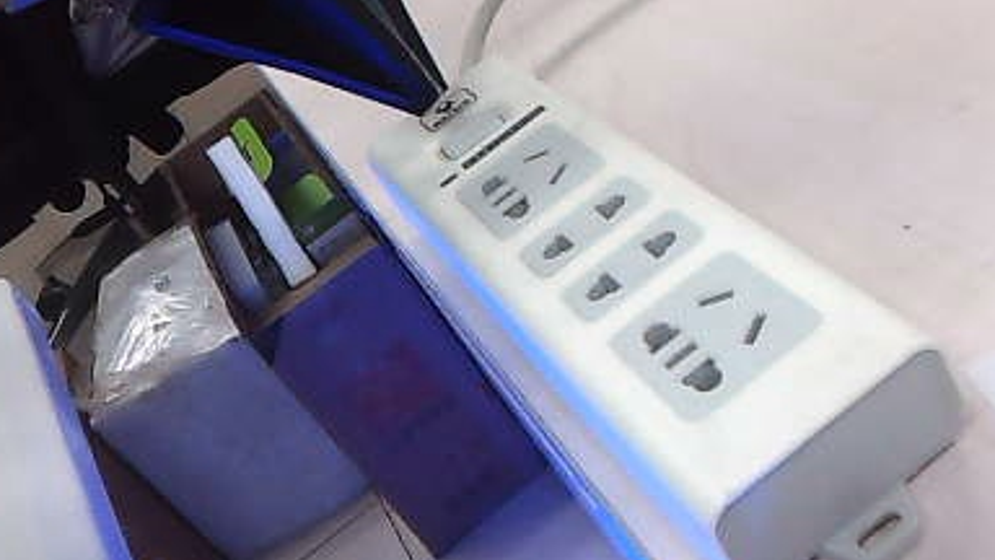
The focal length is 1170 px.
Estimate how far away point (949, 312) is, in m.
0.261
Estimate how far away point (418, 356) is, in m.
1.068
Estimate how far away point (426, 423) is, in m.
1.102
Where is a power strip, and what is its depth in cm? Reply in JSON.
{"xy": [776, 403], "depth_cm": 21.8}
